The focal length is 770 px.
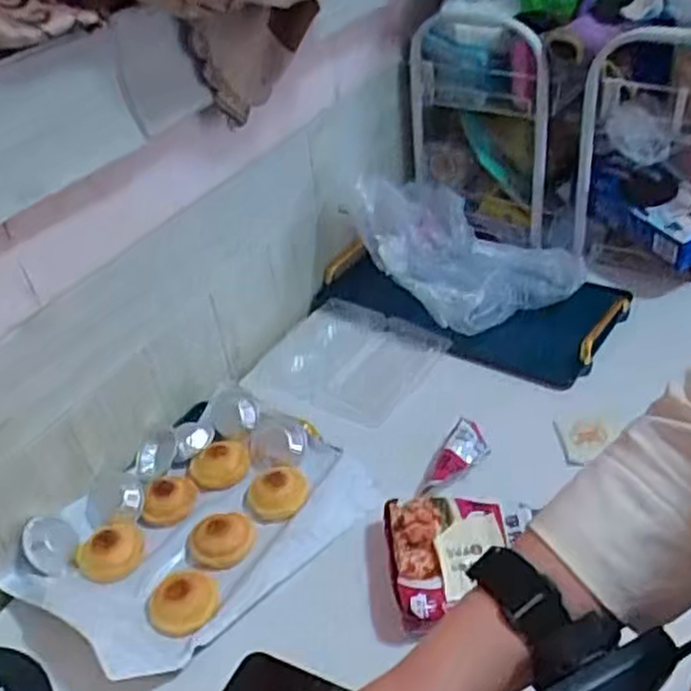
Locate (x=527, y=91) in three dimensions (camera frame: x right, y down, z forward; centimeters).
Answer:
(25.1, -35.1, 107.5)

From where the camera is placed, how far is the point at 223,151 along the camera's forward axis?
2.878 ft

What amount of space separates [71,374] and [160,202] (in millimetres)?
204

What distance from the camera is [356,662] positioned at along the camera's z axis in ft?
2.283

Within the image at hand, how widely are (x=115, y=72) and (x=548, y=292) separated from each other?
23.28 inches

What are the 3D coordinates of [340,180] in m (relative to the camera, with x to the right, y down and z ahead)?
(-0.008, -0.252, 1.185)

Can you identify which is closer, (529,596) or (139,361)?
(529,596)

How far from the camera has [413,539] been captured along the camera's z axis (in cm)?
72.2

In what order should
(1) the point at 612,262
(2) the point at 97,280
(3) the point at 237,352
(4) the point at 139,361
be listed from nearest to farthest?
(2) the point at 97,280 < (4) the point at 139,361 < (3) the point at 237,352 < (1) the point at 612,262

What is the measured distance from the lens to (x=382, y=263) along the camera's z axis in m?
1.035

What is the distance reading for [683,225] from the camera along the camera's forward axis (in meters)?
1.004

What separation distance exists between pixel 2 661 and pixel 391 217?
69.5 centimetres

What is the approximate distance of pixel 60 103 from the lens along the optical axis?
668mm

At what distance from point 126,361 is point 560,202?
68.4 cm

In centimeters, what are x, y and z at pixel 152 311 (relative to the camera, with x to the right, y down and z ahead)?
(-22.1, -3.9, 88.4)

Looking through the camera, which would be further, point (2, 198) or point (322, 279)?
point (322, 279)

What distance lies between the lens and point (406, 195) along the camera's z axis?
3.565 feet

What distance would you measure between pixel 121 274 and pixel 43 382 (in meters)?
0.143

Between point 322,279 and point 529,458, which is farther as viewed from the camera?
point 322,279

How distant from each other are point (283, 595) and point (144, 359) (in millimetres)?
322

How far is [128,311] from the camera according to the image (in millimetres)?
853

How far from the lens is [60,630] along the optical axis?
682mm

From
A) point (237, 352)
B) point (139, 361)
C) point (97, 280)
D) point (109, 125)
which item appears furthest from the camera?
point (237, 352)
